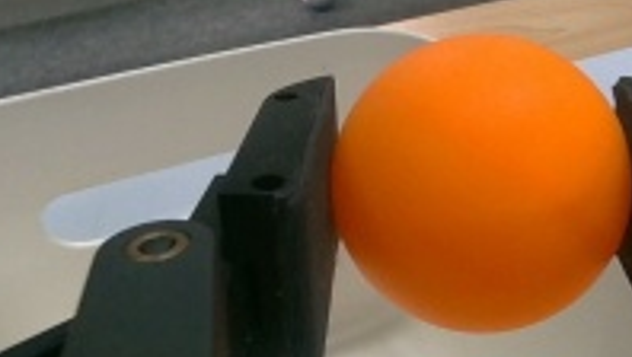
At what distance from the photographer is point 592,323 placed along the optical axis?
0.17 meters

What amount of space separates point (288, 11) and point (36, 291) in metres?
1.47

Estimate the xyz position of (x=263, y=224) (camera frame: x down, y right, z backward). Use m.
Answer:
(0.005, -0.006, -0.083)

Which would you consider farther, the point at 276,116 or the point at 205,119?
the point at 205,119

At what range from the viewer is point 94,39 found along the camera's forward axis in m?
1.62

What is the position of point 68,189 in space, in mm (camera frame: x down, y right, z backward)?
(3, -71, -218)

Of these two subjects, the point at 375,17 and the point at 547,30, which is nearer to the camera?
the point at 547,30

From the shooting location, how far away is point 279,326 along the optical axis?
0.09m

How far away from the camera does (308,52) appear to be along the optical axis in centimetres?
20.8

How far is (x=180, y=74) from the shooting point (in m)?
0.20

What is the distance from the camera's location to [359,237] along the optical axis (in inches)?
4.09

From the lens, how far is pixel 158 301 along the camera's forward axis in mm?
71

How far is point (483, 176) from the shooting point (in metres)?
0.09

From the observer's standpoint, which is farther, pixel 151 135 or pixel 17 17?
pixel 17 17

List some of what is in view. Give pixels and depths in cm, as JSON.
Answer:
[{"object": "ball", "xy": [480, 186], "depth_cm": 9.2}]

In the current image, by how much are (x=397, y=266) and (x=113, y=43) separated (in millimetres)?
1595

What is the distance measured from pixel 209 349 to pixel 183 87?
0.492 ft

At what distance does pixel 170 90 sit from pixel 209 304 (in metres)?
0.14
